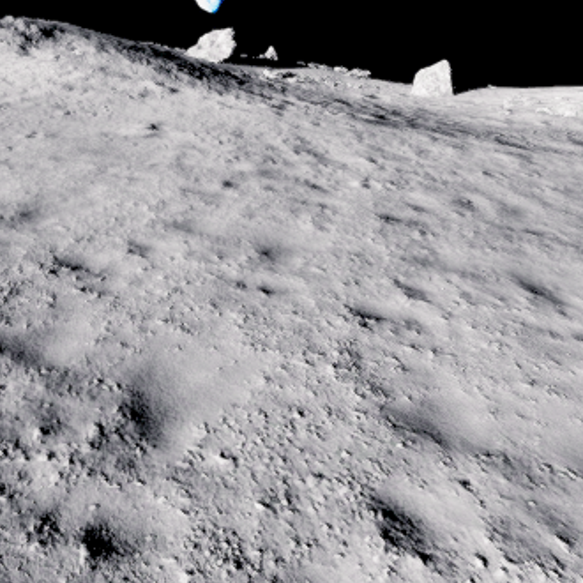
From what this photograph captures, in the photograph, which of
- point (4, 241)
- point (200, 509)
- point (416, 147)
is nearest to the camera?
point (200, 509)

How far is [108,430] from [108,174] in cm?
855

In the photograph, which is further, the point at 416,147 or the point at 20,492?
the point at 416,147

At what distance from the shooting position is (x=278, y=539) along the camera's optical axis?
13.3ft

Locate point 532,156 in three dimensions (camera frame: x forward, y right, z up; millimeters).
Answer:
(17695, 7907, 4451)

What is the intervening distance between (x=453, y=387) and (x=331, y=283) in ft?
8.80

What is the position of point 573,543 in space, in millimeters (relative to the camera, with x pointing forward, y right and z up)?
(4103, 2052, -1815)

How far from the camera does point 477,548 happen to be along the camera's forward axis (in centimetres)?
403

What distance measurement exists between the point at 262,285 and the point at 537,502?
14.6ft

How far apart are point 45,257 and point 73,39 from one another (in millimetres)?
27277

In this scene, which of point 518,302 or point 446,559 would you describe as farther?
point 518,302

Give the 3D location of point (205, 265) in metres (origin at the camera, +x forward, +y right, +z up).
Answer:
(8.25, -1.21, 0.40)

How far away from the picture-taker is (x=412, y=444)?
5.00 metres

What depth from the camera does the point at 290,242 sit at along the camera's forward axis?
30.7 ft

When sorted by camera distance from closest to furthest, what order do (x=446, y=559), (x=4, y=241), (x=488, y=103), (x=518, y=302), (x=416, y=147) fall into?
(x=446, y=559) < (x=518, y=302) < (x=4, y=241) < (x=416, y=147) < (x=488, y=103)

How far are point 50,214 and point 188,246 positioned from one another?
8.59 feet

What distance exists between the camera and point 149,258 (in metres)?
8.35

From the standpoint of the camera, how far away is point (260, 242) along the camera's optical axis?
9256mm

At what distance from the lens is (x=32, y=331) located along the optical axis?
6.28m

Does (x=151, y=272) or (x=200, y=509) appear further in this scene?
(x=151, y=272)

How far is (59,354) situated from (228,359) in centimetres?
168

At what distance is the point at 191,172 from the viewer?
42.7 feet

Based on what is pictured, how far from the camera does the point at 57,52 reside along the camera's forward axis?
28.1 m
